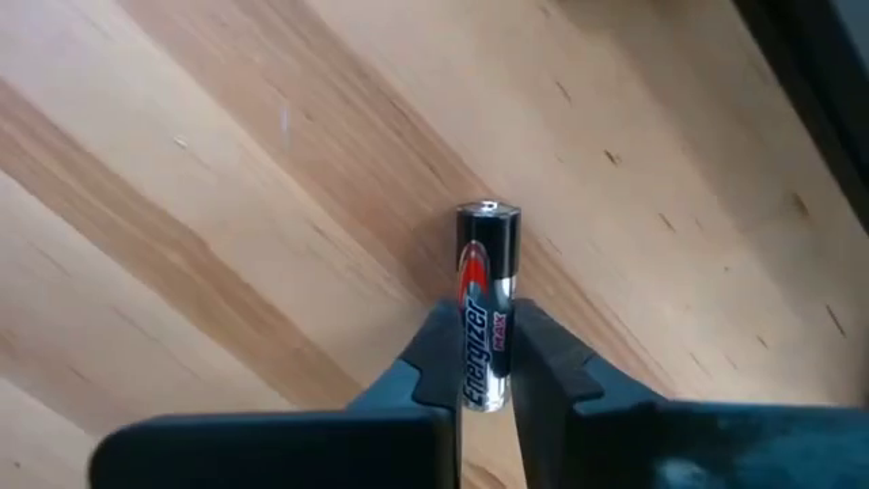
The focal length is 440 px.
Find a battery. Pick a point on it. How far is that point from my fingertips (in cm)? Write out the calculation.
Where the fingertips would meet: at (485, 319), depth ≈ 10.9 cm
Battery: at (486, 218), depth ≈ 9.2 cm
Ahead = object depth − fingertip depth = 9.2 − 10.9 = -1.7 cm
Right of the fingertips ≈ -0.1 cm
Down from the fingertips ≈ -2.4 cm
Straight-line distance = √(ahead² + right² + down²) = √((-1.7)² + (-0.1)² + (-2.4)²) = 2.9 cm
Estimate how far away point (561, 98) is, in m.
0.09
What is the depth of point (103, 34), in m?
0.08
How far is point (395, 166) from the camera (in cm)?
9.6
